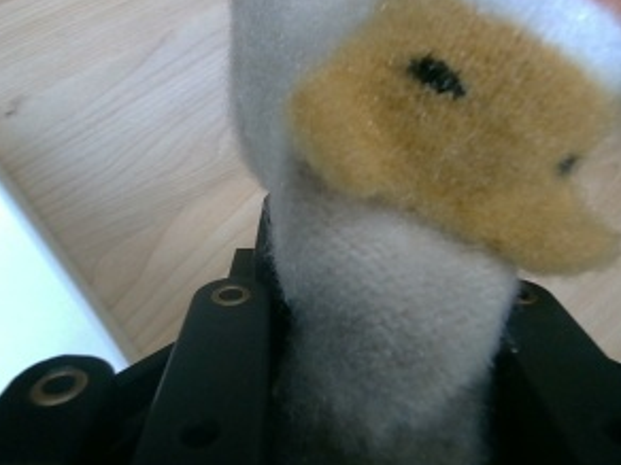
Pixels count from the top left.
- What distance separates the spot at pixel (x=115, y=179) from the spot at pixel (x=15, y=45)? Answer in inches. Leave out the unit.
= 3.7
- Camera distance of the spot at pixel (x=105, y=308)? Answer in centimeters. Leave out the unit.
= 25.8
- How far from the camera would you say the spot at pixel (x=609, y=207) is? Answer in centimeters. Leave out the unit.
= 34.5
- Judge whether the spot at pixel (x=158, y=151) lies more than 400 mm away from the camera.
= No.
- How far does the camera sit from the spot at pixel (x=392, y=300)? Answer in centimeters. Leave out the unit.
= 6.6
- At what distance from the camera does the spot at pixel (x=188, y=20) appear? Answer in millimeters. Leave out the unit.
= 288
